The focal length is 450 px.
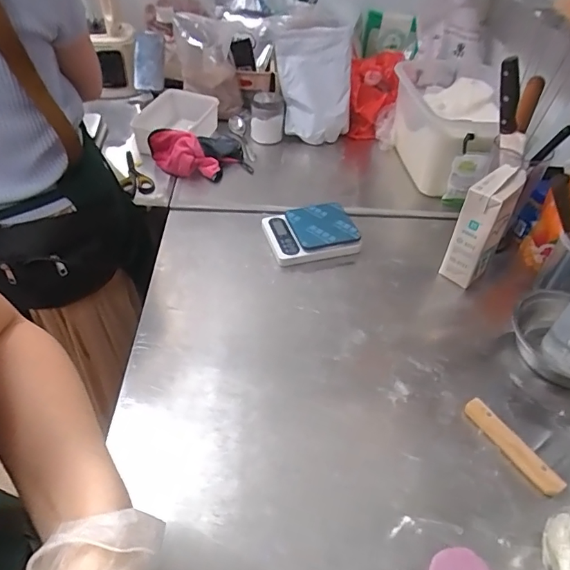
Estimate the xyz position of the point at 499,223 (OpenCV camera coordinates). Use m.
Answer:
(0.374, -0.108, 0.793)

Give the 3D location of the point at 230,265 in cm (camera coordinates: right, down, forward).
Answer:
(-10.4, -3.6, 86.9)

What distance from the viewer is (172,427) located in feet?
2.089

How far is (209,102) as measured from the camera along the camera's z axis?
3.823 feet

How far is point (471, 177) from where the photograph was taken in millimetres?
914

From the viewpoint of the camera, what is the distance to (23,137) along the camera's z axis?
0.680 metres

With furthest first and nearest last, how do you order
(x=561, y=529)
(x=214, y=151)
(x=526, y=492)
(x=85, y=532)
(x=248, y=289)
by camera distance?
(x=214, y=151)
(x=248, y=289)
(x=526, y=492)
(x=561, y=529)
(x=85, y=532)

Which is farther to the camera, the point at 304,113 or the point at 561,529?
the point at 304,113

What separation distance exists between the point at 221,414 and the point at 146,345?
17.5 centimetres

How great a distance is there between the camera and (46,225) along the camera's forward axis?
773mm

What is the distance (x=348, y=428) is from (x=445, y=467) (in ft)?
0.452

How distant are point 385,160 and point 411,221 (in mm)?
265

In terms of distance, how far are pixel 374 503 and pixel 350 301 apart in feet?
1.134

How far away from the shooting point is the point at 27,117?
661 mm

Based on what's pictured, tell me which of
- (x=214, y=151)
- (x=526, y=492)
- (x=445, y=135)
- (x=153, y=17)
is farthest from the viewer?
(x=153, y=17)

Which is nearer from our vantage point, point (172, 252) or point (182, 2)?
point (172, 252)

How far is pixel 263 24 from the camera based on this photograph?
1.252 m

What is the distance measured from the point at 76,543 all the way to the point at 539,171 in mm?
871

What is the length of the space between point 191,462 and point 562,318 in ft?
2.014

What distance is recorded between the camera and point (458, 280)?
0.840 metres

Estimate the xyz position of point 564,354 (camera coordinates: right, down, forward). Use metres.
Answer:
(0.435, 0.108, 0.708)

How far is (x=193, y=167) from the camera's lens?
106.8 centimetres
